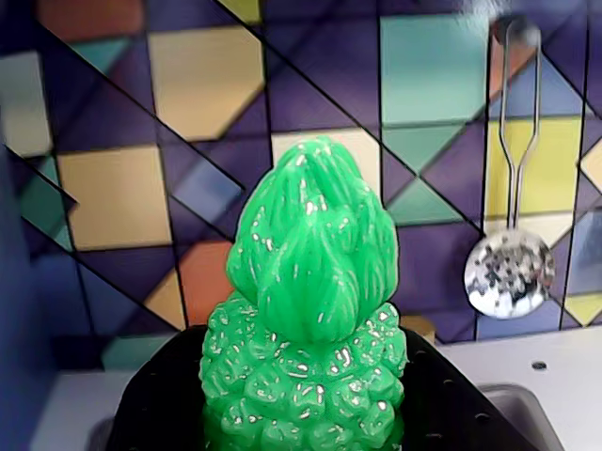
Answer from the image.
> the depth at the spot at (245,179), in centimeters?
34 cm.
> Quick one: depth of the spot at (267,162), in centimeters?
The depth is 34 cm.
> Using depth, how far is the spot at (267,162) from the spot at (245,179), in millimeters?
Best guess: 16 mm.
